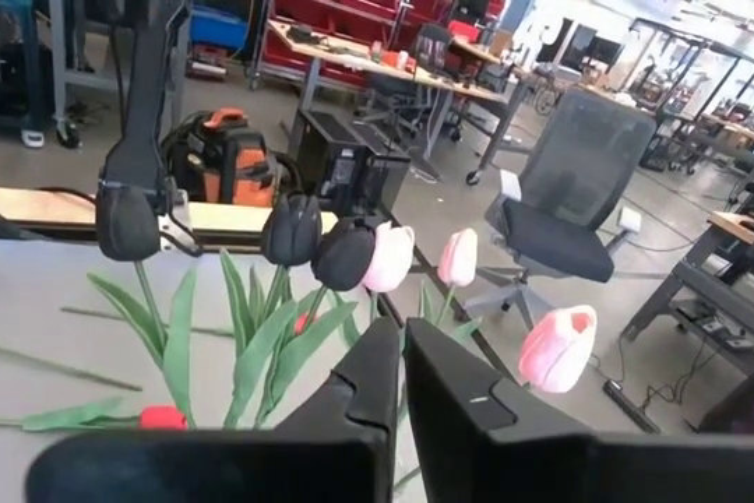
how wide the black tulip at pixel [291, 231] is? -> 3.4 cm
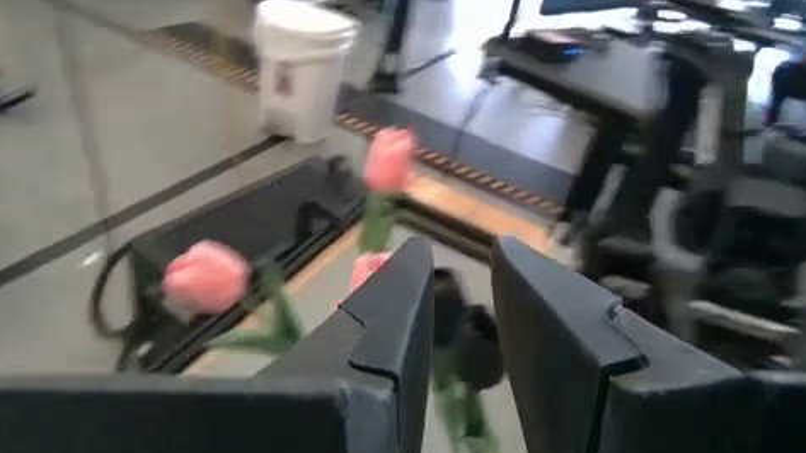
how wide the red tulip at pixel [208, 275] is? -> 4.4 cm
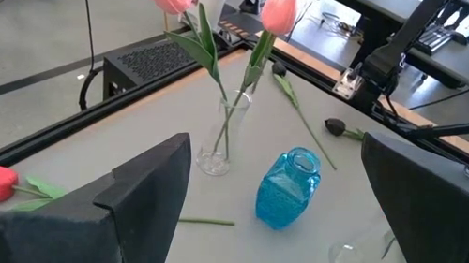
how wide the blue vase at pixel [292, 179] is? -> 6.4 cm
